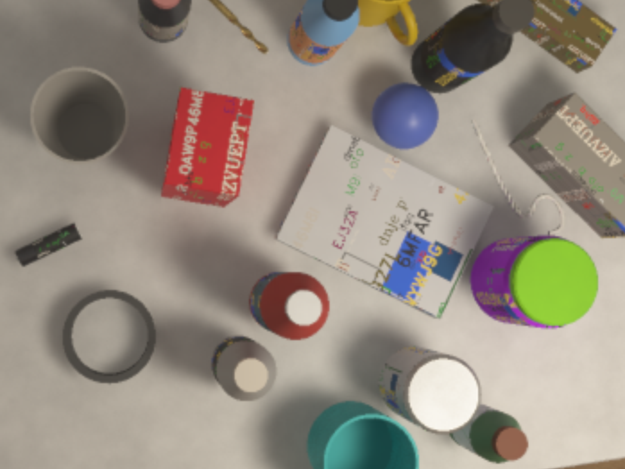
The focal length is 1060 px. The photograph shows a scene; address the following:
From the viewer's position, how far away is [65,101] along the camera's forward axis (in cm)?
102.5

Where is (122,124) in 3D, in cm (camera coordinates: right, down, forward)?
(-17.6, -10.2, 97.7)

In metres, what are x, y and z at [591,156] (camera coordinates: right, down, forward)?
(0.273, -0.076, 1.065)

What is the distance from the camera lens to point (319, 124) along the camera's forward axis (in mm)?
1098

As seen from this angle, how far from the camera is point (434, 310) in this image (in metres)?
1.09

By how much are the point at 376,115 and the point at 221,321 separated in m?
0.26

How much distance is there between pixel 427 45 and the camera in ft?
3.47

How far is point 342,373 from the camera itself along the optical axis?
3.588 ft

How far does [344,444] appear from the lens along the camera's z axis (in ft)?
3.57

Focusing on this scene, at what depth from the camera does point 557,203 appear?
113.1cm

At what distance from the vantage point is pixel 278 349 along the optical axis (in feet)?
3.56

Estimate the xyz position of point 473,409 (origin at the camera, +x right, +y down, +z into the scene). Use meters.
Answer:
(0.149, 0.162, 1.000)

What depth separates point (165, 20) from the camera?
99.3cm
